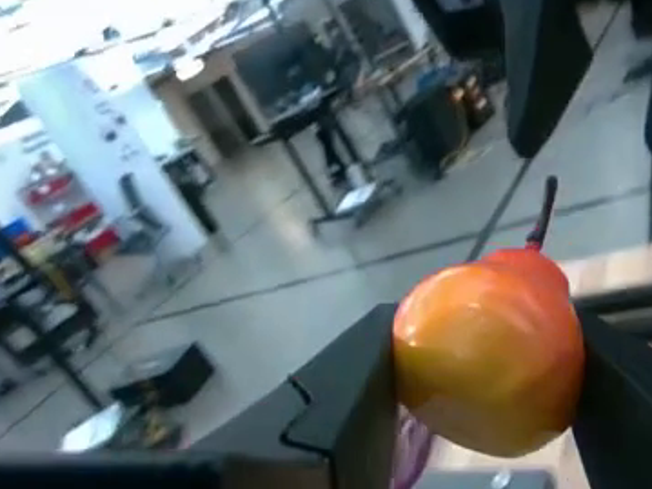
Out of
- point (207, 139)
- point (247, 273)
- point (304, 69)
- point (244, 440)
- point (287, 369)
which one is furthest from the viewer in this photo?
point (207, 139)

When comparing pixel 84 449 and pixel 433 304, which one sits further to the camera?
pixel 84 449

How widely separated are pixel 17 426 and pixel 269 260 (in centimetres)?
188.7

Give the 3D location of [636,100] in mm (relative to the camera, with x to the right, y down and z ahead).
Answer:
(2011, -936, 3521)

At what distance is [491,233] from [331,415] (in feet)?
10.005

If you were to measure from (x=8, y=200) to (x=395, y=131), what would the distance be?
3.140 m

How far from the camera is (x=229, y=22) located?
210.93 inches

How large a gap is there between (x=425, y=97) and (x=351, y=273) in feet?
5.321

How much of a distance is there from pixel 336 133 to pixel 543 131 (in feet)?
14.382

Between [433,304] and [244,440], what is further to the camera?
[433,304]

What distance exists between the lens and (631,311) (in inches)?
21.29

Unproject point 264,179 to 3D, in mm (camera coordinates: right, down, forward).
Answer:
(-557, -621, 5731)

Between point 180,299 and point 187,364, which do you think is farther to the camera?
point 180,299

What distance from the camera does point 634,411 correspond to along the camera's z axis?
7.0 centimetres

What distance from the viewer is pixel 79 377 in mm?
3230

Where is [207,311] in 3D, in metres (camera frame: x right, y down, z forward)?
(-0.801, 0.468, 4.335)

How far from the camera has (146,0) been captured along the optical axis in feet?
16.946

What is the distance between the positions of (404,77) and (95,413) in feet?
10.584

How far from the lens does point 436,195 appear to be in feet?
13.033

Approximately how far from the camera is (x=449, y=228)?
11.031 ft

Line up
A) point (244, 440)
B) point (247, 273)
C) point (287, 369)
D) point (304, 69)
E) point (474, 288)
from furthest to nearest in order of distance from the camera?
point (247, 273), point (304, 69), point (287, 369), point (474, 288), point (244, 440)

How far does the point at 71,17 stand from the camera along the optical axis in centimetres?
501.2

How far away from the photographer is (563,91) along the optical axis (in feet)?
0.583
